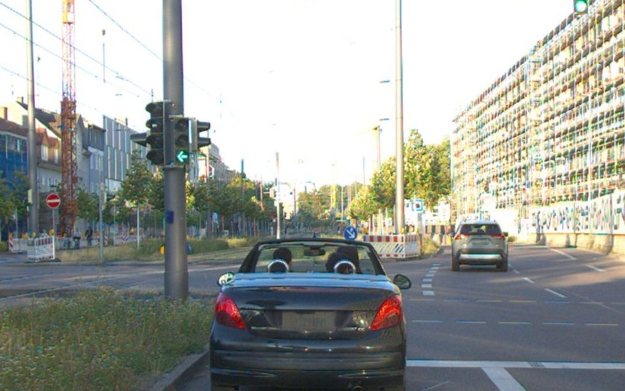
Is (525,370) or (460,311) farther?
(460,311)

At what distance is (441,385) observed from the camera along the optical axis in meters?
10.6

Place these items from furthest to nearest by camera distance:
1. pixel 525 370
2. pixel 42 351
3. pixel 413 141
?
pixel 413 141
pixel 525 370
pixel 42 351

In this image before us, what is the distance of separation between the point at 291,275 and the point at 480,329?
7.06 m

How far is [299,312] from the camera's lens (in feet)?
29.8

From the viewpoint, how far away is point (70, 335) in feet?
37.0

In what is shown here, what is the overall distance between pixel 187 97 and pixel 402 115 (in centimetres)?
2877

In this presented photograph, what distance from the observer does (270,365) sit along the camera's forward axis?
8930mm

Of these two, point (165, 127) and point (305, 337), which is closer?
point (305, 337)

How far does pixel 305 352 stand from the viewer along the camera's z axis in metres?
8.97

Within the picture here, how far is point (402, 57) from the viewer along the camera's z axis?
48.6 m

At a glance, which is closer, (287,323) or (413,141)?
(287,323)

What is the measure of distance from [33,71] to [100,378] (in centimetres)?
4365

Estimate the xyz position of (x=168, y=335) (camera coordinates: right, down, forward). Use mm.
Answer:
(-1571, 1467, 12222)

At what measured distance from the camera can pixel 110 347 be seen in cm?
1145

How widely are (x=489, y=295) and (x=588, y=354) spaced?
11034mm

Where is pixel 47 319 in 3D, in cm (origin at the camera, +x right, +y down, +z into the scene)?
(-317, 142, 1344)

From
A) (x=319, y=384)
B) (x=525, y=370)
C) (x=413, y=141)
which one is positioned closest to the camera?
(x=319, y=384)

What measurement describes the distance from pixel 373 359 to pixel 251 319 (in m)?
1.05

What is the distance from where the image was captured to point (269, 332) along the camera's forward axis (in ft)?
30.0

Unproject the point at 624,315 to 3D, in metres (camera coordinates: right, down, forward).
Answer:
(5.41, 1.97, 18.96)

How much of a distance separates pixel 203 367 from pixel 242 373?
270 centimetres

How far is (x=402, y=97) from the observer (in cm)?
4857
